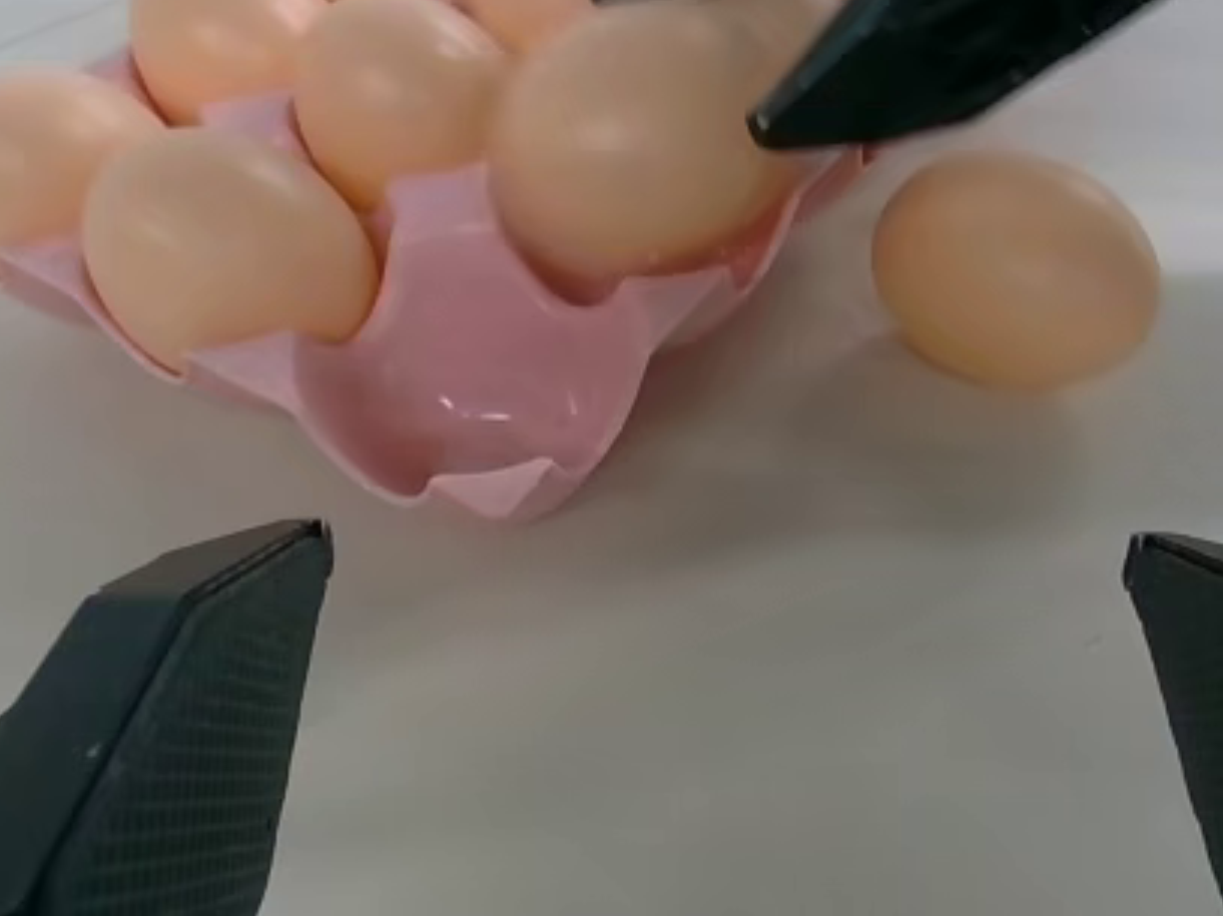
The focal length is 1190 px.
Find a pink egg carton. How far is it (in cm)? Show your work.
Position in the image: (479, 394)
Opposite edges: (412, 177), (423, 501)
Apparent size = sqrt((423 - 412)^2 + (501 - 177)^2) = 324 px
Real size ≈ 4.9 cm
Depth = focal length * real size / apparent size = 1190 * 4.9 / 324 = 18.0 cm
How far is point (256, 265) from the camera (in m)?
0.168
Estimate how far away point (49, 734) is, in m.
0.064
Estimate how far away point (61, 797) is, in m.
0.061
